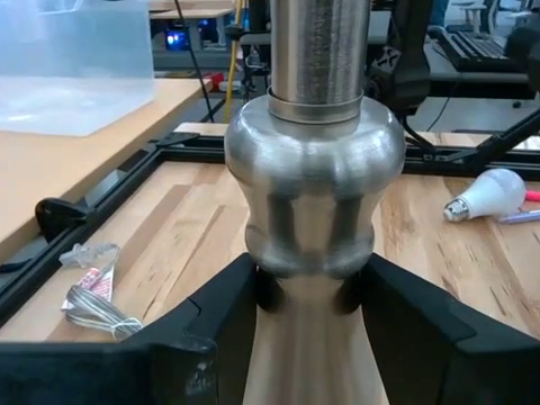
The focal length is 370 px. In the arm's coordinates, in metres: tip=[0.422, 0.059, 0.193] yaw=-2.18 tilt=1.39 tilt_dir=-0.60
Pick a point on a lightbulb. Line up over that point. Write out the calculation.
Lightbulb: pixel (494, 196)
Going straight down, the gripper lands: below the image
Offset right in the image: about 0.251 m
Offset up in the image: about 0.314 m
Image right, in the arm's axes = (cos(yaw), sin(yaw)) = (cos(-2.18), sin(-2.18)) = (-0.572, -0.820)
Image up, in the arm's axes = (-sin(yaw), cos(yaw)) = (0.820, -0.572)
Move = offset right * image right + offset up * image up = 0.251 * (-0.572, -0.820) + 0.314 * (0.820, -0.572) = (0.114, -0.385) m
New position = tip + move = (0.422, 0.059) + (0.114, -0.385) = (0.536, -0.326) m
Distance to move = sqrt(0.114^2 + (-0.385)^2) = 0.402 m
Lined up before the move (within 0.02 m)? 0.402 >= 0.02, so no
